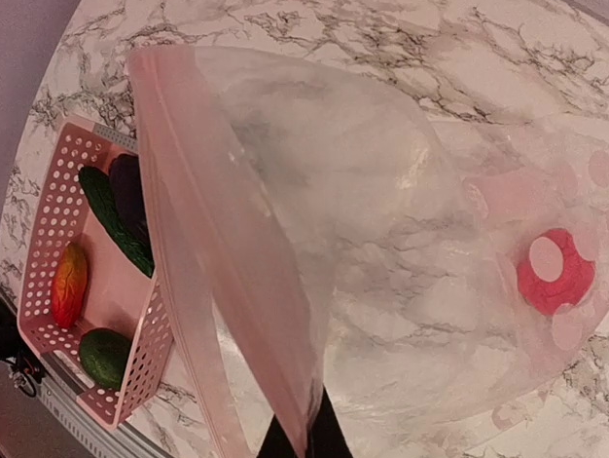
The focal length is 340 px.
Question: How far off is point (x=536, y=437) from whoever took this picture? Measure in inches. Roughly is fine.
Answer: 10 in.

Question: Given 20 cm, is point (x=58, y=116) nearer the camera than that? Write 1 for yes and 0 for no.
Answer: 0

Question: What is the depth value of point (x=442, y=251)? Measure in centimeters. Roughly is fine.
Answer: 29 cm.

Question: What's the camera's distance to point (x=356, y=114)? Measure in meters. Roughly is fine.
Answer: 0.30 m.

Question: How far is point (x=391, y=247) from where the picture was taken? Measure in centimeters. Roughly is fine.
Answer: 30 cm.

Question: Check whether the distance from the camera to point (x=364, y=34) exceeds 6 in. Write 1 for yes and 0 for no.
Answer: 1

